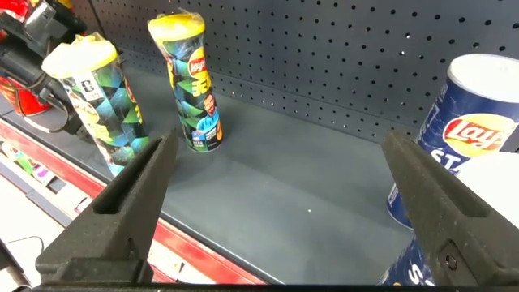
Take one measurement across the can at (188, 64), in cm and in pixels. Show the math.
Actual span ≈ 20.9 cm
Edge pixels: (172, 15), (217, 146)
Apparent span = √((217 − 172)² + (146 − 15)²) = 139 px
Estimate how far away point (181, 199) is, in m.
0.381
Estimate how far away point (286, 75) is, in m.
0.471
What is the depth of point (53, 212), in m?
1.335
